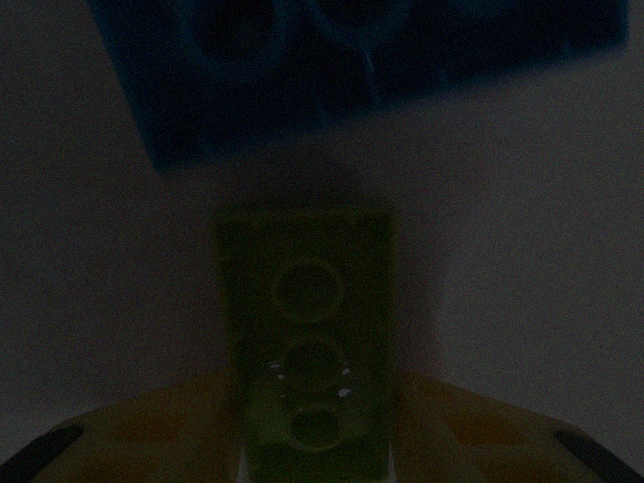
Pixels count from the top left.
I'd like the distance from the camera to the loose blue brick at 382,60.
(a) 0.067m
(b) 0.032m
(a) 0.067m

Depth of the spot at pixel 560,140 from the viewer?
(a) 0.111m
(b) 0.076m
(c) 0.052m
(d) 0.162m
(b) 0.076m

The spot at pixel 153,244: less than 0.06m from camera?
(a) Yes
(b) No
(b) No

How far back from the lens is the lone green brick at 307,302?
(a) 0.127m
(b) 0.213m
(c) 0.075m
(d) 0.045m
(c) 0.075m

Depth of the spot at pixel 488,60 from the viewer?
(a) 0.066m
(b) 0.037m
(a) 0.066m

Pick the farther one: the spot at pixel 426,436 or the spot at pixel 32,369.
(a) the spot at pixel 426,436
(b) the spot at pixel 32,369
(b) the spot at pixel 32,369

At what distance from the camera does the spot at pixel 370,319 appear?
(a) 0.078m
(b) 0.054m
(a) 0.078m

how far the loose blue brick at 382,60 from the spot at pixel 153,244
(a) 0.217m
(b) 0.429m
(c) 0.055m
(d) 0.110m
(c) 0.055m

